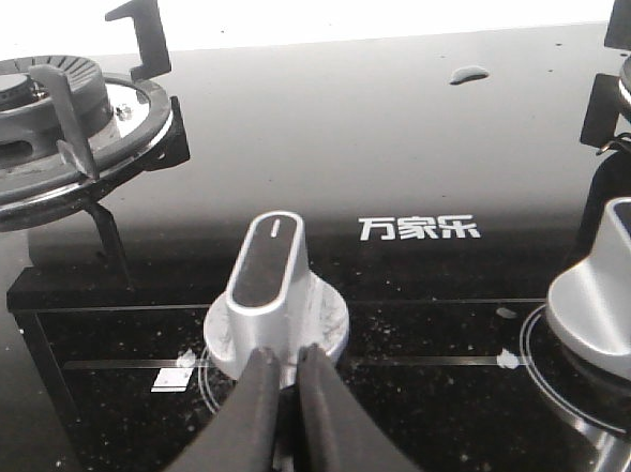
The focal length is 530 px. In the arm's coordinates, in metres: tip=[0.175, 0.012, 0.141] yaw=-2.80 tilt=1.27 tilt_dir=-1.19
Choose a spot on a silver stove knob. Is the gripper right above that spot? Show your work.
Silver stove knob: at (272, 285)
Spot straight below the gripper: (300, 468)
Gap right in the image: about -0.004 m
Gap up in the image: about 0.029 m
Image right, in the arm's axes = (cos(yaw), sin(yaw)) = (cos(-2.80), sin(-2.80)) = (-0.942, -0.335)
Image up, in the arm's axes = (-sin(yaw), cos(yaw)) = (0.335, -0.942)
Move = gap right * image right + gap up * image up = -0.004 * (-0.942, -0.335) + 0.029 * (0.335, -0.942) = (0.013, -0.026) m
Target = tip + move = (0.175, 0.012) + (0.013, -0.026) = (0.188, -0.014) m
Length of the move = sqrt(0.013^2 + (-0.026)^2) = 0.029 m
Lined up (within 0.02 m)? 0.029 >= 0.02, so no
